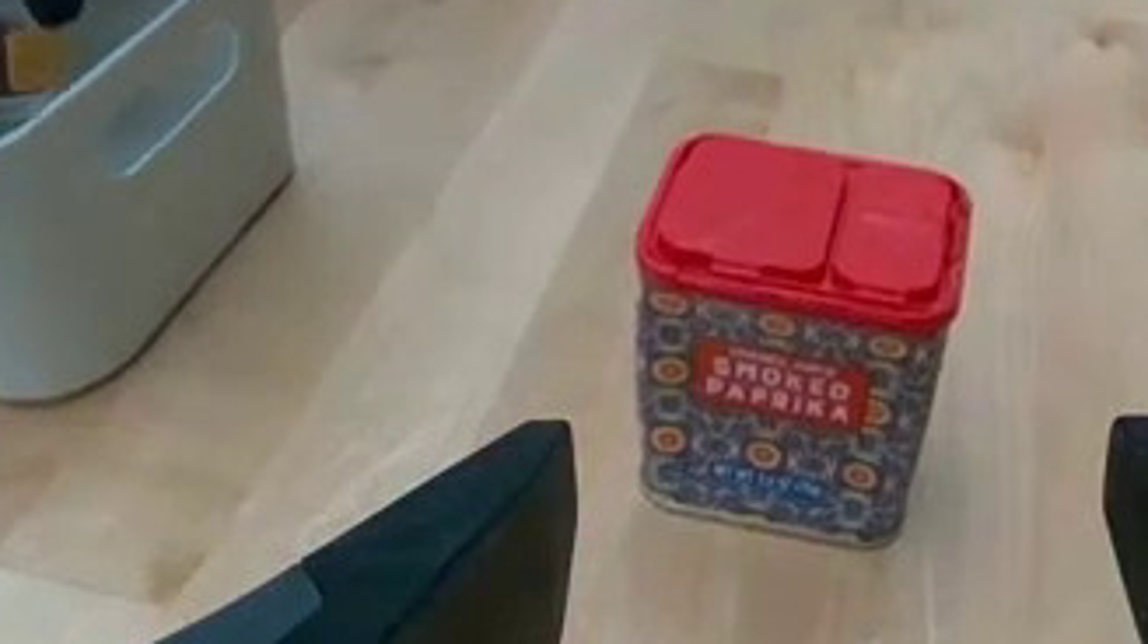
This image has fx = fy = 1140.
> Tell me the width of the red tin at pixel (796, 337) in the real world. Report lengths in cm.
That'd be about 6.1 cm.
